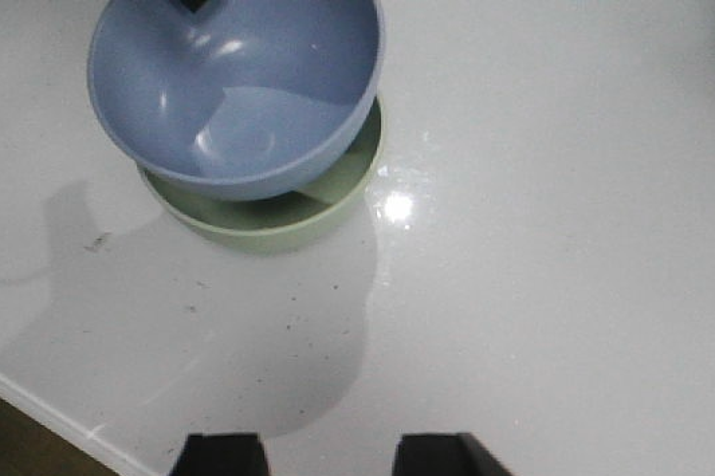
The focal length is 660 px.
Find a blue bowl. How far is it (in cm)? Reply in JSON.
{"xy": [236, 99], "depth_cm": 38.6}
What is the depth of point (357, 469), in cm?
33.2
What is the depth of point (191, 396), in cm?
35.3
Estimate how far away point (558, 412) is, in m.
0.34
